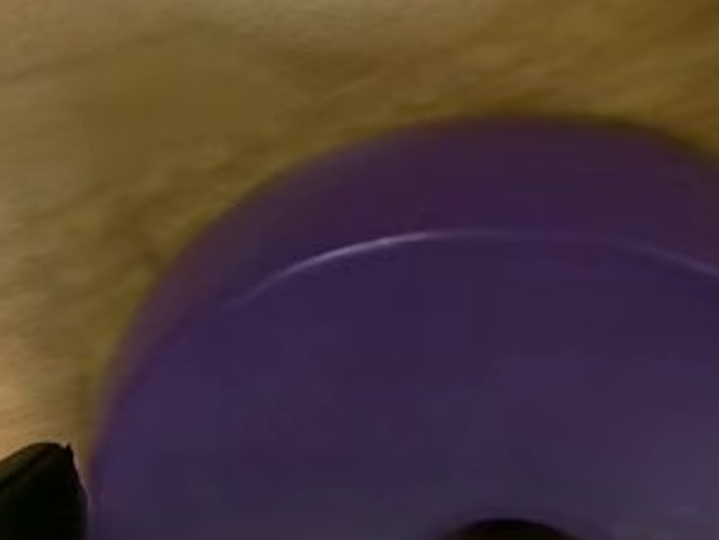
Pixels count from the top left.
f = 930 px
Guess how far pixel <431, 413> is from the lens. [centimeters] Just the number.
7.5
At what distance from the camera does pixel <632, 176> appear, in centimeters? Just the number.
7.3
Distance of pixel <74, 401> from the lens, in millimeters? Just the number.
105
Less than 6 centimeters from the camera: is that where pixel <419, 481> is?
No
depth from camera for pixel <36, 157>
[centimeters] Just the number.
9.1
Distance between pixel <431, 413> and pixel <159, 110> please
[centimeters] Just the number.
3.7
